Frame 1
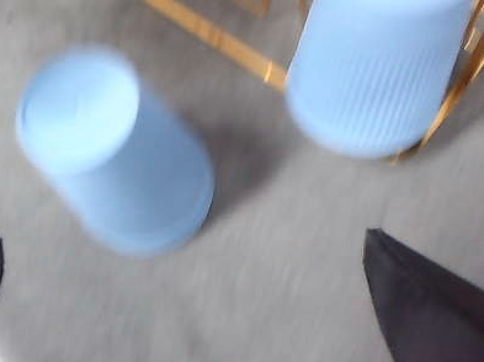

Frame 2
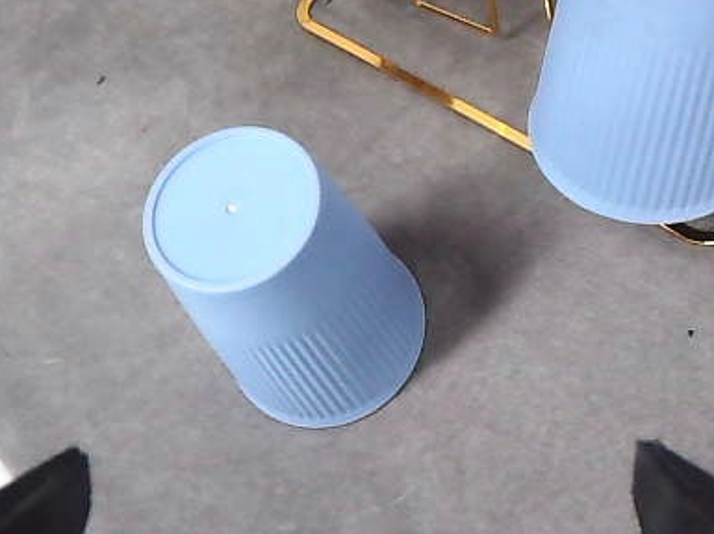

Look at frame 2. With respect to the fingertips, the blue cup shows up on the right side of the frame.
